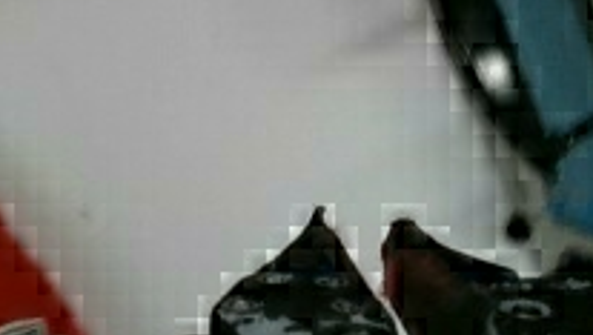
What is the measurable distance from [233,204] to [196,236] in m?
0.024

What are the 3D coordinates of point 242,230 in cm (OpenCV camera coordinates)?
(-2.7, 3.1, 43.9)

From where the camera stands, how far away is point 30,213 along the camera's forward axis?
418mm

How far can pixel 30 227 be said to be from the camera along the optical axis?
41.9 cm

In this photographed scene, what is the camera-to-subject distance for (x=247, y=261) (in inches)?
17.36

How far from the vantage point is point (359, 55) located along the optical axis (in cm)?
44.2

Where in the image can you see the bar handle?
(476, 12)

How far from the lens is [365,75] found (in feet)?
1.459

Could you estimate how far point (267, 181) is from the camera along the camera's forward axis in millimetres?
441

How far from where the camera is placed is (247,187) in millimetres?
439

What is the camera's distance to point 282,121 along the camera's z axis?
439 millimetres

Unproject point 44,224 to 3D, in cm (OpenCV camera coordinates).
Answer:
(-12.1, 2.8, 42.0)
